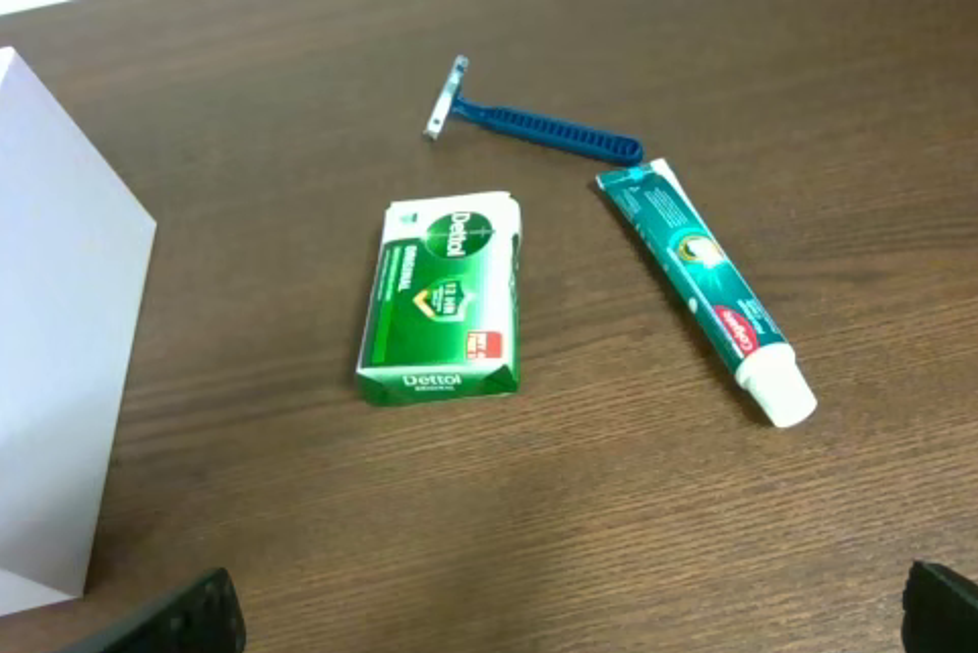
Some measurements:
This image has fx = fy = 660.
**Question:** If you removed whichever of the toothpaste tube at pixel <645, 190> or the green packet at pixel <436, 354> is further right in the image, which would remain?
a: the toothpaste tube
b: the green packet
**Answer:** b

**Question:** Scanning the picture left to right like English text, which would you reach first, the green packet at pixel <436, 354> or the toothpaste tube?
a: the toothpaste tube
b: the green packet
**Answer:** b

